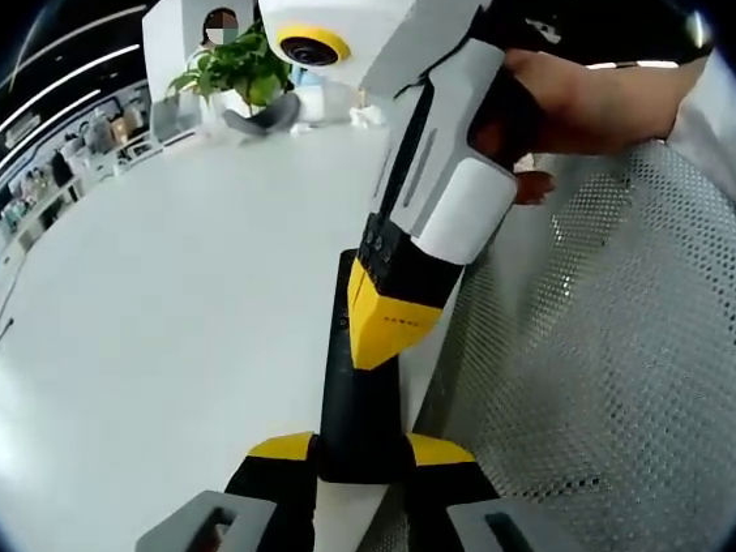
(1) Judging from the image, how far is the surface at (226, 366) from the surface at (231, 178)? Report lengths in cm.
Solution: 31.4 centimetres
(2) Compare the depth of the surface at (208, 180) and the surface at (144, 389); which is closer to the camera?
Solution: the surface at (144, 389)
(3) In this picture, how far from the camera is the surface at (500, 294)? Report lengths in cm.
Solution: 17.3 centimetres
